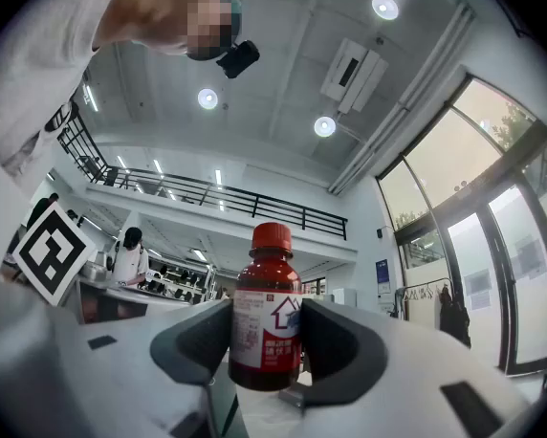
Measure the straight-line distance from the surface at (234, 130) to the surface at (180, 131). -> It's about 199 centimetres.
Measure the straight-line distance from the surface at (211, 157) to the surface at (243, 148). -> It's about 108 centimetres.
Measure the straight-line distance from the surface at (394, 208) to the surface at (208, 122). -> It's about 581 centimetres.
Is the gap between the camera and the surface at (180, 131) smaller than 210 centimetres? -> Nope
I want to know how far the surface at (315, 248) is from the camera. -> About 315 centimetres.
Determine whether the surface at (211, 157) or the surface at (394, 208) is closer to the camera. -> The surface at (394, 208).
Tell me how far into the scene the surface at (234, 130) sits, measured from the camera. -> I'd estimate 426 centimetres.
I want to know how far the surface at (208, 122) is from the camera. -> About 402 centimetres from the camera.
